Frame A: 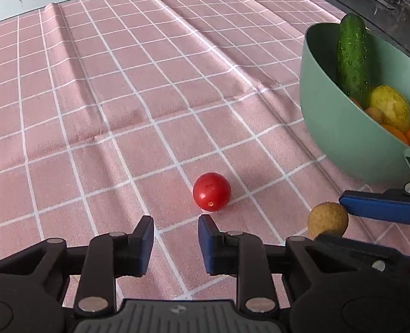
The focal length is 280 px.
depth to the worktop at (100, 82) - 272 mm
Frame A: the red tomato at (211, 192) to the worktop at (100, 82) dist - 173 mm
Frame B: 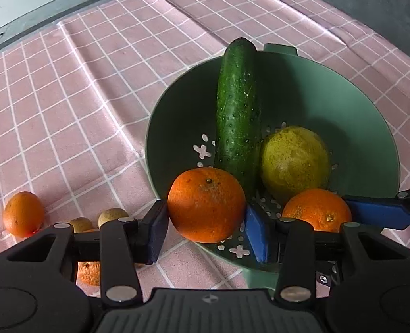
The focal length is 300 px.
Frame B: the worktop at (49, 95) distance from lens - 342 mm
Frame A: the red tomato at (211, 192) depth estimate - 189 mm
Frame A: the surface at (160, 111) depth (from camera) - 254 mm
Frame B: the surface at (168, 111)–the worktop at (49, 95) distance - 211 mm
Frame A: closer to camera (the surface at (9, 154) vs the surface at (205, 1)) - the surface at (9, 154)
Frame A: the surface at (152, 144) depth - 232 mm
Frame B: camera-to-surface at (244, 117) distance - 227 mm
